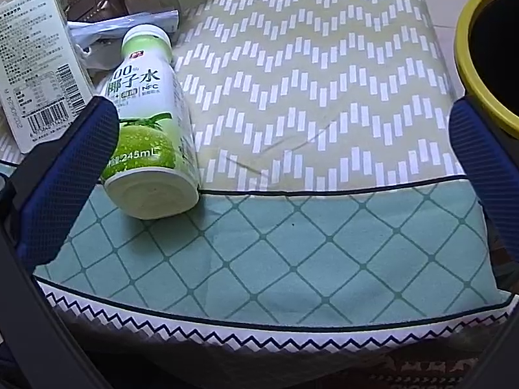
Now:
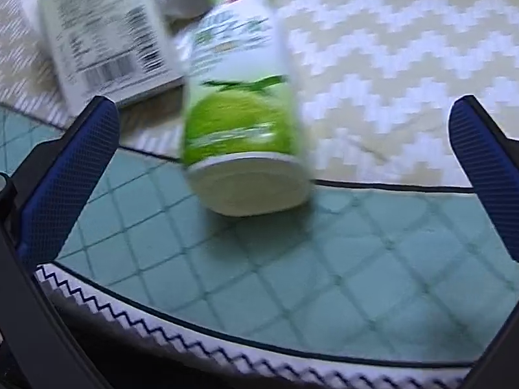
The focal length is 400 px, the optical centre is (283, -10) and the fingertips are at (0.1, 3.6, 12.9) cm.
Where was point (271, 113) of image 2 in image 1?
[159, 140]
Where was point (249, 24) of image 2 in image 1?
[145, 75]
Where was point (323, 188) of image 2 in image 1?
[211, 196]
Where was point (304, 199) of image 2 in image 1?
[194, 204]
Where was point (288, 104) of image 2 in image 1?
[173, 133]
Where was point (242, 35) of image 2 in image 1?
[140, 84]
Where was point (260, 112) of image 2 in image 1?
[152, 139]
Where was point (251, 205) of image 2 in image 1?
[157, 210]
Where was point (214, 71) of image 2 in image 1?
[121, 112]
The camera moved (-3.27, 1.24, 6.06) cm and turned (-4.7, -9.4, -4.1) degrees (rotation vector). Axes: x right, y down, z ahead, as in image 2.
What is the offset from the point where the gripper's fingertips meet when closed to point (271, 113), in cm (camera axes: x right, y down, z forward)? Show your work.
Same point in image 1: (159, 140)
Lens distortion: too large to triangulate
Depth by eye: about 14.2 cm
Right of the camera: about -0.4 cm
Down from the camera: about 4.6 cm
Offset = (right, down, depth) - fingertips = (-0.4, 4.6, 14.2) - (0.1, 3.6, 12.9) = (-0.5, 1.0, 1.3) cm
Would closing now pinch that exact spot? maybe
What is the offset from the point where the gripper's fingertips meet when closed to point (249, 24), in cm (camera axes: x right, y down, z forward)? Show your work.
Same point in image 1: (145, 75)
Lens distortion: too large to triangulate
Depth by eye: about 18.8 cm
Right of the camera = (x - centre x) * depth / focal length = (249 - 283) * 18.8 / 400 = -1.6 cm
Down from the camera = (y - centre y) * depth / focal length = (24 - (-10)) * 18.8 / 400 = 1.6 cm
Offset = (right, down, depth) - fingertips = (-1.6, 1.6, 18.8) - (0.1, 3.6, 12.9) = (-1.7, -2.0, 5.9) cm
Would closing now pinch that exact spot? no
